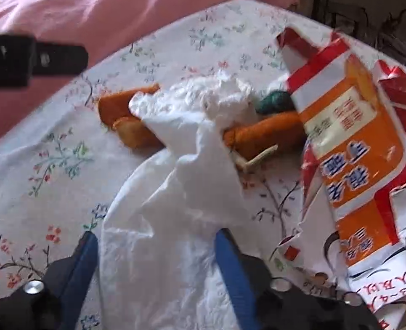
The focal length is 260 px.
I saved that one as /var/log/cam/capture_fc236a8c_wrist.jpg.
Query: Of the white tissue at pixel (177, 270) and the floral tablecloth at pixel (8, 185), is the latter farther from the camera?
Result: yes
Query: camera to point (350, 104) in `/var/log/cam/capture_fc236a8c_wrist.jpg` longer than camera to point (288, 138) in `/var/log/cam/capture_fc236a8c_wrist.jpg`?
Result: no
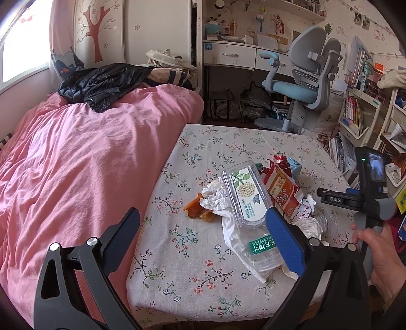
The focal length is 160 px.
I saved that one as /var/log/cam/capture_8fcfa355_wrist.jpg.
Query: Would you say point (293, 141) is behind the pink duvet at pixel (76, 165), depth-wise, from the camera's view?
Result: yes
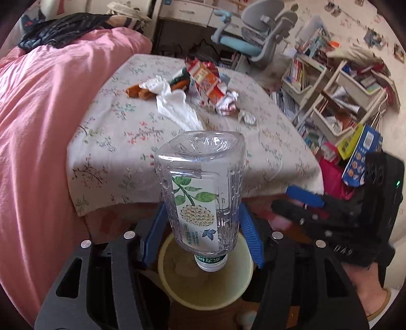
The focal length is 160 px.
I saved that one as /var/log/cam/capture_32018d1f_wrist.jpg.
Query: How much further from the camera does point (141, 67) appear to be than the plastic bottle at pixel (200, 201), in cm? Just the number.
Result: 26.8
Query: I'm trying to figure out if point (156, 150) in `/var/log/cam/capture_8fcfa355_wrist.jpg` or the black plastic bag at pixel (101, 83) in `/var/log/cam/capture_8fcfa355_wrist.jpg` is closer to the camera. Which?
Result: point (156, 150) in `/var/log/cam/capture_8fcfa355_wrist.jpg`
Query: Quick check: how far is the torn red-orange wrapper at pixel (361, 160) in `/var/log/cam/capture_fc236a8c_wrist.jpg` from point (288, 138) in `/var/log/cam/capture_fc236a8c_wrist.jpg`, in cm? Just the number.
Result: 5.7
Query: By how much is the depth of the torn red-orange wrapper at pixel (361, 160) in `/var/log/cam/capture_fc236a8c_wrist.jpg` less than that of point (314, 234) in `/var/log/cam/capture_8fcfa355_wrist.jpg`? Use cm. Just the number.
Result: 8.6
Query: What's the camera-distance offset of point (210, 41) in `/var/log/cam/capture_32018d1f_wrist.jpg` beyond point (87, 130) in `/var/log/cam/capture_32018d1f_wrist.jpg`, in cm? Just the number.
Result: 120.8
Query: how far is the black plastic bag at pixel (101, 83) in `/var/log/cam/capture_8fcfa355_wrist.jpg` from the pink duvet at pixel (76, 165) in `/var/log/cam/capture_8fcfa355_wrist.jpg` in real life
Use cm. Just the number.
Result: 63.9
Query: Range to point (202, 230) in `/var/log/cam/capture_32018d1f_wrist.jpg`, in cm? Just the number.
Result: 10.6
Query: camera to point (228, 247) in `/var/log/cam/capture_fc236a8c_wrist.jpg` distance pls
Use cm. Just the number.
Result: 10.3
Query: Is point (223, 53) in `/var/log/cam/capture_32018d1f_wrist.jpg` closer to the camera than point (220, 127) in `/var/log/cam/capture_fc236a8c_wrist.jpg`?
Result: no
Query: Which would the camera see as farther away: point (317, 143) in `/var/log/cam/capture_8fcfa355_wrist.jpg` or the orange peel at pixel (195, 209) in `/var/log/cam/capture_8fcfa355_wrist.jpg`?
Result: point (317, 143) in `/var/log/cam/capture_8fcfa355_wrist.jpg`
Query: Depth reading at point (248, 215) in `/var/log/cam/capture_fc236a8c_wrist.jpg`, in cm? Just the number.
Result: 13.1
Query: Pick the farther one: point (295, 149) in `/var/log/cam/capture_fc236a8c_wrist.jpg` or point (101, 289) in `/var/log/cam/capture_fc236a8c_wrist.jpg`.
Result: point (295, 149) in `/var/log/cam/capture_fc236a8c_wrist.jpg`
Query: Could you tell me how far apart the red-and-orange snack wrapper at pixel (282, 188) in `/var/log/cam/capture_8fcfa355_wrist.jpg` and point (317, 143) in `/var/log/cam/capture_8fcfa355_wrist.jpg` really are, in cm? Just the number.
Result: 38.5
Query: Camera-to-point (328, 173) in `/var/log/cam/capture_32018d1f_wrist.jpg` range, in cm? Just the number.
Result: 58.4
